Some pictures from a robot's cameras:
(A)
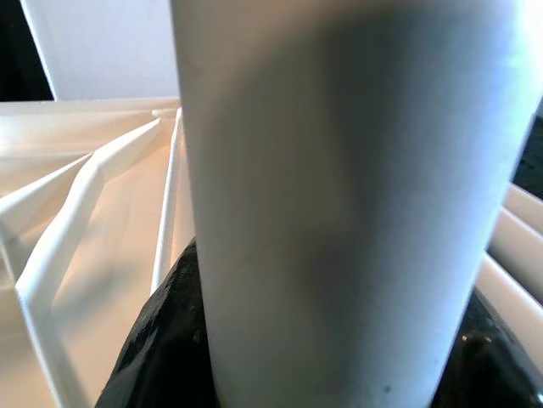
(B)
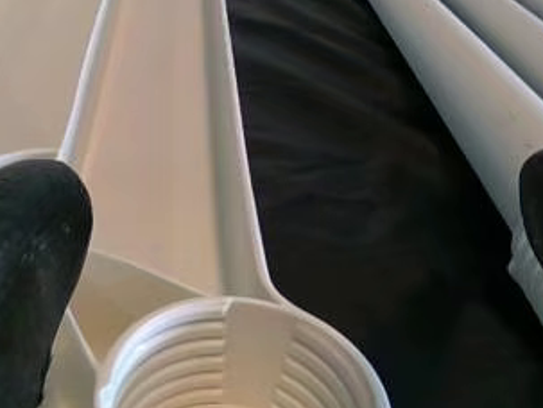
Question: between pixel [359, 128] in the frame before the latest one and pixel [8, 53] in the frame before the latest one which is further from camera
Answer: pixel [8, 53] in the frame before the latest one

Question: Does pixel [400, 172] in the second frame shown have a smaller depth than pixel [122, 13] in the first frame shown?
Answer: yes

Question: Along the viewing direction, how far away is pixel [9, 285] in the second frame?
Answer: 0.072 metres

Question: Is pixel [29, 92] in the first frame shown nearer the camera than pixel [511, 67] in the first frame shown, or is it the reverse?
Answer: pixel [511, 67] in the first frame shown

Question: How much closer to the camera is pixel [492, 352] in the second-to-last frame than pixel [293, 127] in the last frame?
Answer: 0.230 metres

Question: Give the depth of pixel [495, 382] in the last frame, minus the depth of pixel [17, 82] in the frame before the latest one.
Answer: -0.336 metres

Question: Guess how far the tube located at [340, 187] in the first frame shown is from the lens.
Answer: 0.048 metres

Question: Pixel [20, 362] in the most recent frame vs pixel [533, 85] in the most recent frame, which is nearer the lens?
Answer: pixel [20, 362] in the most recent frame

